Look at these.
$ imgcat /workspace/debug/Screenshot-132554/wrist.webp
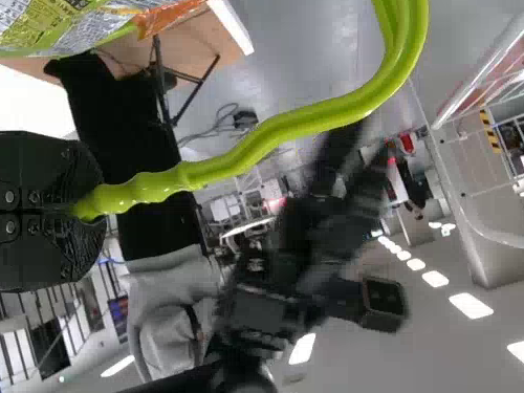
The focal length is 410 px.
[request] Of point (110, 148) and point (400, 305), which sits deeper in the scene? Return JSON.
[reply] {"result": "point (110, 148)"}
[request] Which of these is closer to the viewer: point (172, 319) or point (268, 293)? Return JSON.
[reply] {"result": "point (268, 293)"}
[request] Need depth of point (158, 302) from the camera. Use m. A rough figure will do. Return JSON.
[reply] {"result_m": 1.4}
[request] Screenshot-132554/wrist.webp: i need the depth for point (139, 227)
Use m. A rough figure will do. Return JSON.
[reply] {"result_m": 1.5}
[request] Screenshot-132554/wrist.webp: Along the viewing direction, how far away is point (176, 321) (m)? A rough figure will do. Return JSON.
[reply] {"result_m": 1.4}
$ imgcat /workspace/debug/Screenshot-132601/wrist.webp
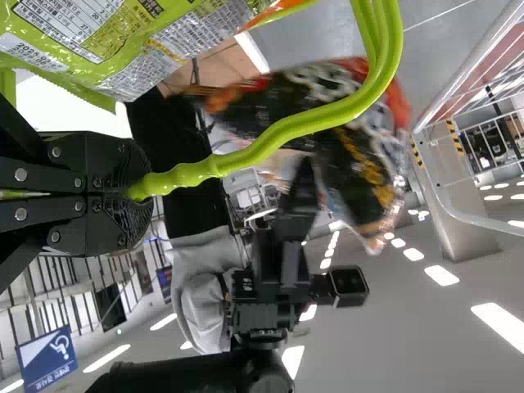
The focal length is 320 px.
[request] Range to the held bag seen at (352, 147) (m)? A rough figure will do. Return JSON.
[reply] {"result_m": 0.2}
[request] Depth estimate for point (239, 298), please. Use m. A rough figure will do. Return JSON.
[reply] {"result_m": 0.3}
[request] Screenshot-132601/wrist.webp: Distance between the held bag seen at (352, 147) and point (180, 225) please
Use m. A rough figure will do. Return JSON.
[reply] {"result_m": 1.3}
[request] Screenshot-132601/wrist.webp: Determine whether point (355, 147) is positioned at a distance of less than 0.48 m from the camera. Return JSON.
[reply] {"result": true}
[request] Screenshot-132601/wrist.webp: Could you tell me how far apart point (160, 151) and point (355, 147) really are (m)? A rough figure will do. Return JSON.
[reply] {"result_m": 1.3}
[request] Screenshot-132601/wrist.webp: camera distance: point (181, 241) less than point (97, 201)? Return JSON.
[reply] {"result": false}
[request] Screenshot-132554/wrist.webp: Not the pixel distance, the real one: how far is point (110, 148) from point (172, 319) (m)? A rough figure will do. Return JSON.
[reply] {"result_m": 0.6}
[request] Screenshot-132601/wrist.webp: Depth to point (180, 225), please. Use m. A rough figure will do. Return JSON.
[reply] {"result_m": 1.5}
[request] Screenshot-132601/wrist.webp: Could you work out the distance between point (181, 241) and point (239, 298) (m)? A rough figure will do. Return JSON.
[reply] {"result_m": 1.2}
